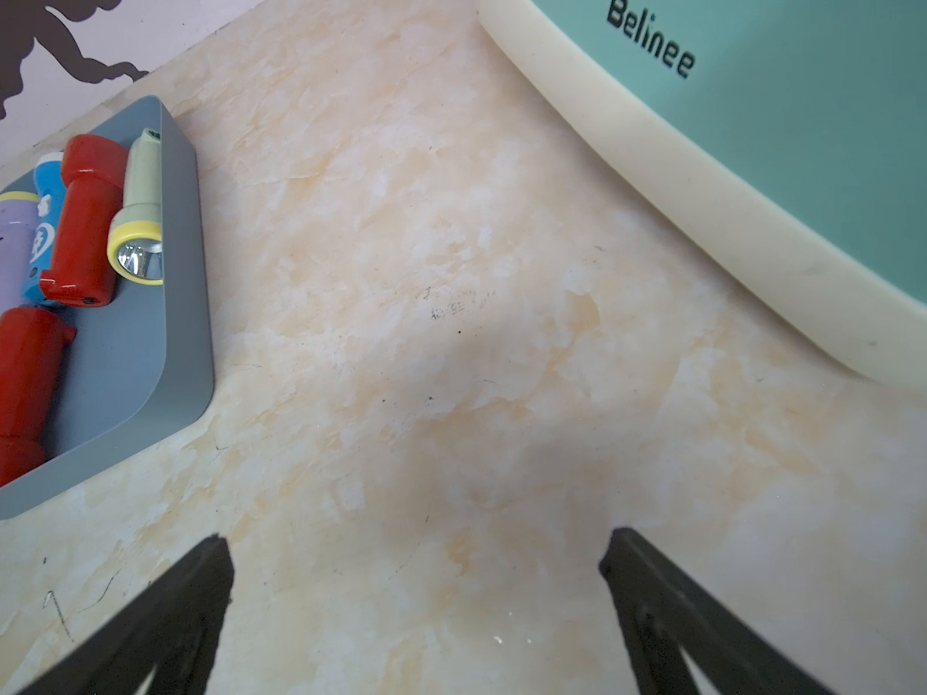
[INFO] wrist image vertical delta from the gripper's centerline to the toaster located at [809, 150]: 8 centimeters up
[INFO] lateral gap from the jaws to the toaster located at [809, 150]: 12 centimeters to the right
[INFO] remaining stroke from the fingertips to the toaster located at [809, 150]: 7 centimeters
